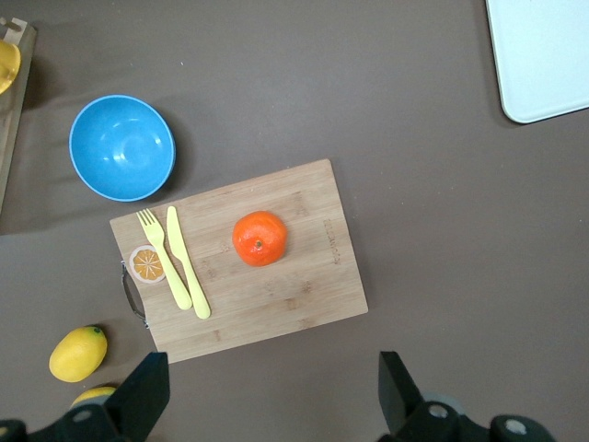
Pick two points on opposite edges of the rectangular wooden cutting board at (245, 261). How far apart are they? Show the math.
Physical size ≈ 32.5 cm
Opposite edges: (138, 290), (349, 235)
Size in the image = √((349 - 138)² + (290 - 235)²) = 218 px
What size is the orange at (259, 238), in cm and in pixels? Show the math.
Physical size ≈ 7.4 cm
Opposite edges: (259, 211), (259, 265)
Size in the image = 265 - 211 = 54 px
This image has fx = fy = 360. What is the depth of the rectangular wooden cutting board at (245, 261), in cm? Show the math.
Depth = focal length · physical size / size in the image = 360 · 32.5 / 218 = 53.7 cm
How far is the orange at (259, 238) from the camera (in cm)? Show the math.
Depth = focal length · physical size / size in the image = 360 · 7.4 / 54 = 49.3 cm
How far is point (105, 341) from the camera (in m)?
0.539
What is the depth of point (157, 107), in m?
0.503
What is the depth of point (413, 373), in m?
0.571
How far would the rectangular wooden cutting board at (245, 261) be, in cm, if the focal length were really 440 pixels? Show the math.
Depth = focal length · physical size / size in the image = 440 · 32.5 / 218 = 65.6 cm
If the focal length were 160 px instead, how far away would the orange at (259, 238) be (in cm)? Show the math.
Depth = focal length · physical size / size in the image = 160 · 7.4 / 54 = 21.9 cm
